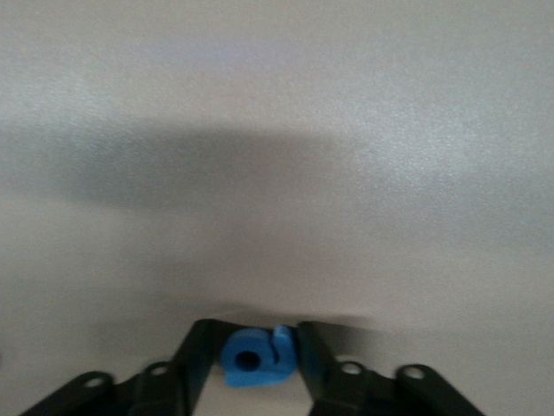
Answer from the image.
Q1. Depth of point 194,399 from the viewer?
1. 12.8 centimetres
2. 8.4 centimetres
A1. 1

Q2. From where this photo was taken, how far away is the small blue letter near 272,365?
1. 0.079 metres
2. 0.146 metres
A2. 2

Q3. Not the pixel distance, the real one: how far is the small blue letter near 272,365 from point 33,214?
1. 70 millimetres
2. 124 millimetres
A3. 2

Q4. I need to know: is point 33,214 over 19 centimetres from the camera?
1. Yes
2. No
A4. 2

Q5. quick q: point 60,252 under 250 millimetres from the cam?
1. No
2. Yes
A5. 2

